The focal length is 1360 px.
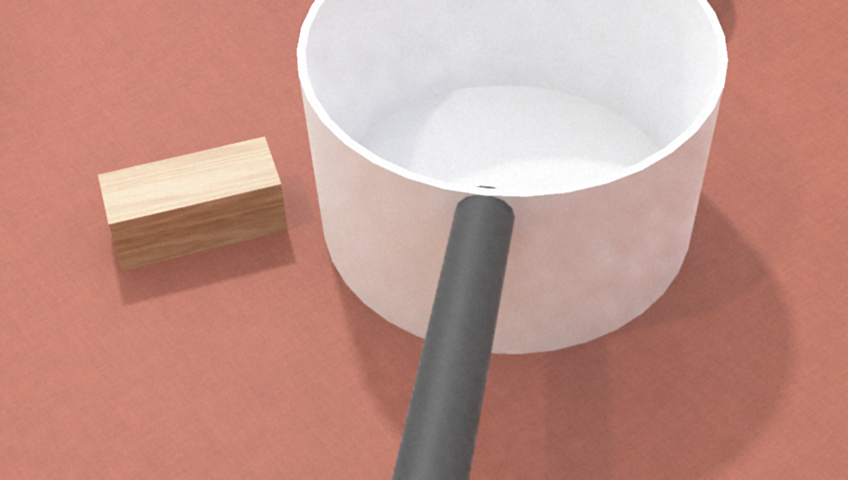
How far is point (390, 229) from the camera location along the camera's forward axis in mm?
520

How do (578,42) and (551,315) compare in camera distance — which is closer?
(551,315)

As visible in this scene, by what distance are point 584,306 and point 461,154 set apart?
12.1 centimetres

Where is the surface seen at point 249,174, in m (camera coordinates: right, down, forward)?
(-0.075, -0.028, 0.588)

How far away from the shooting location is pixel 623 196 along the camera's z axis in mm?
498

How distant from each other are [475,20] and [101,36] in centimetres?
20.2

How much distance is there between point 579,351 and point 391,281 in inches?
3.25

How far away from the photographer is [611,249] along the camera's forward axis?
20.42 inches

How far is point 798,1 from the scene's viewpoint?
27.81 inches

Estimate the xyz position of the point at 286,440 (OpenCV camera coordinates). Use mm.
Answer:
(-54, 78, 529)

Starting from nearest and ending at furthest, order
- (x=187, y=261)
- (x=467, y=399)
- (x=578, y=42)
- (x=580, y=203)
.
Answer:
(x=467, y=399) < (x=580, y=203) < (x=187, y=261) < (x=578, y=42)

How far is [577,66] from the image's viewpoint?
64.2 centimetres

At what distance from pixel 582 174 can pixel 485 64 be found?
0.251ft

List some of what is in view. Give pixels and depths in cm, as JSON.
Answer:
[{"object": "pot", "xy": [512, 131], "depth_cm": 63.9}]

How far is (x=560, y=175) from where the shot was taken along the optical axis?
0.619 m

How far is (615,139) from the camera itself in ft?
2.079

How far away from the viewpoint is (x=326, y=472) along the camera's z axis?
51.9 cm

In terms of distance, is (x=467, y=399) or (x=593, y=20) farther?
(x=593, y=20)
